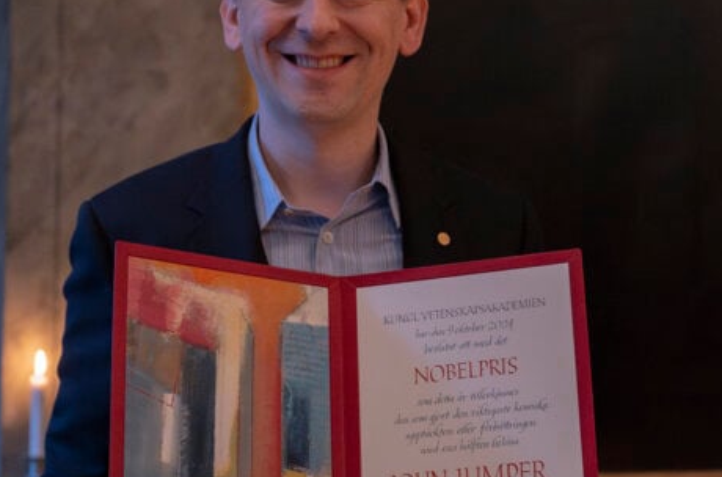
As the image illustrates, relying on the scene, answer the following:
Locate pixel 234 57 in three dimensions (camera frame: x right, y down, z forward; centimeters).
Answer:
(-37, -53, 484)

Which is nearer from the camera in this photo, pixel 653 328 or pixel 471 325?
pixel 471 325

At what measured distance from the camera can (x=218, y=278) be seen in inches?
84.7

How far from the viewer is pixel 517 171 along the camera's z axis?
5071 mm

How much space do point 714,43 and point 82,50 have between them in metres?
1.99

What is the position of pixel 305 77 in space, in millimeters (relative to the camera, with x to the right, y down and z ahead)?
(-80, -232, 2396)

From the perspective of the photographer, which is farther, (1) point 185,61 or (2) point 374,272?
(1) point 185,61

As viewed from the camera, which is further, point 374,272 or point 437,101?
point 437,101

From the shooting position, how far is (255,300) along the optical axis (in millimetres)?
2165

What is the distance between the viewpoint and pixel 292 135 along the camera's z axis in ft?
8.09

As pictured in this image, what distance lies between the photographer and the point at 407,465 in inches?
86.0

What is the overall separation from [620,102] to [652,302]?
633mm

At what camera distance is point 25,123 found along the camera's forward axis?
4649 mm

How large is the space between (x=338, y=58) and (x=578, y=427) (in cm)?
63

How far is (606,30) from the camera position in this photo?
16.9 feet

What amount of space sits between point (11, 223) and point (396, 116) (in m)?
1.17

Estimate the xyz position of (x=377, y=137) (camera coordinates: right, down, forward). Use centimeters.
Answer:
(3, -16, 257)

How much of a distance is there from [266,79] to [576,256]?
1.78ft

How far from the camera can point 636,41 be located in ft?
17.0

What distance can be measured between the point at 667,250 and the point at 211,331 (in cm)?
328

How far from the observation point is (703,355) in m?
5.22
